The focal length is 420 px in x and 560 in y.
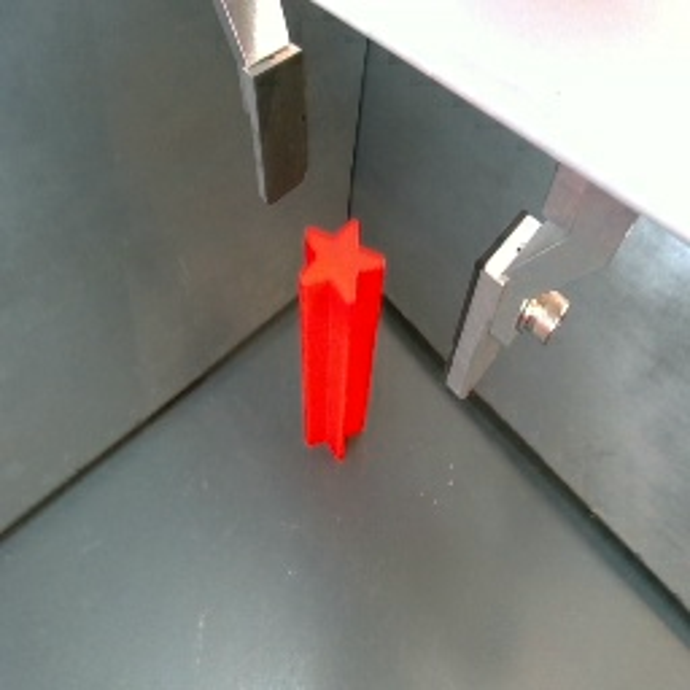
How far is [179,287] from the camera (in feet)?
0.801

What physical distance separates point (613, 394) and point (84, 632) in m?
0.275

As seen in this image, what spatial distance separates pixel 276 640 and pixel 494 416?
0.152 meters

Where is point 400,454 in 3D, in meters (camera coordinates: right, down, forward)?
(0.037, 0.046, 0.244)

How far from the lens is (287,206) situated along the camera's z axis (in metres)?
0.277

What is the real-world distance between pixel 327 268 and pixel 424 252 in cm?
12.3

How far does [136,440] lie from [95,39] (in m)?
0.162

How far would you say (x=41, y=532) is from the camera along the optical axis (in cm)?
21.5

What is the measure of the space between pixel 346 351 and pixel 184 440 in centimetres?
11.7

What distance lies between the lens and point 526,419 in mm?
237

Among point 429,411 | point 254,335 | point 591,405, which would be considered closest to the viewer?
point 591,405

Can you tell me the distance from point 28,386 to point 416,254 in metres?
0.225

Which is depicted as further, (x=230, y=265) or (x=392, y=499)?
(x=230, y=265)

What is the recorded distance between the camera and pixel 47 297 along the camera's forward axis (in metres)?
0.211

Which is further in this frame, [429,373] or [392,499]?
[429,373]

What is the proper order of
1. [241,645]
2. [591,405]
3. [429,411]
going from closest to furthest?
[241,645]
[591,405]
[429,411]

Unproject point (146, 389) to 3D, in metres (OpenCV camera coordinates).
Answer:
(-0.107, 0.018, 0.238)

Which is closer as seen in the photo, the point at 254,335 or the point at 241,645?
the point at 241,645

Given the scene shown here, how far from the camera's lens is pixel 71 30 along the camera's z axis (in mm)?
210

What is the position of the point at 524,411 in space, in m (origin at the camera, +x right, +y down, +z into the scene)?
(0.106, 0.027, 0.238)

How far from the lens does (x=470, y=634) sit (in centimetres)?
20.1

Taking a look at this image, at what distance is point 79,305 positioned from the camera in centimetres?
21.8

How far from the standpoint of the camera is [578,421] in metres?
0.225
